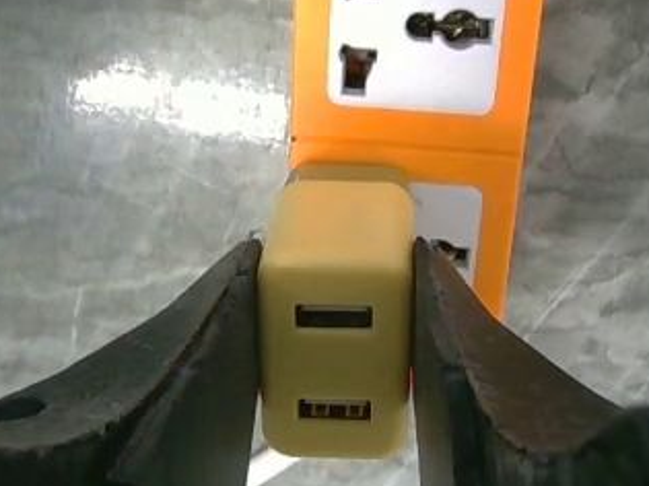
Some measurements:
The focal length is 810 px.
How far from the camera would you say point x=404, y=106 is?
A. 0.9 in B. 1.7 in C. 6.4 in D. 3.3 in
C

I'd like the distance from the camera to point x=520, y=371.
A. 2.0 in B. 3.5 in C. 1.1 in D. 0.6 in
B

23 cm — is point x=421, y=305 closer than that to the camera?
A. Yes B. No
A

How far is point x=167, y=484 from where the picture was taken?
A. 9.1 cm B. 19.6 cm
A

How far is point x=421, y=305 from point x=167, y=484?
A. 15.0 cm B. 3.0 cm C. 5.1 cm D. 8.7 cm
C

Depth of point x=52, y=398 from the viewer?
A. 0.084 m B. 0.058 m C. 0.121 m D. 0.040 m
A

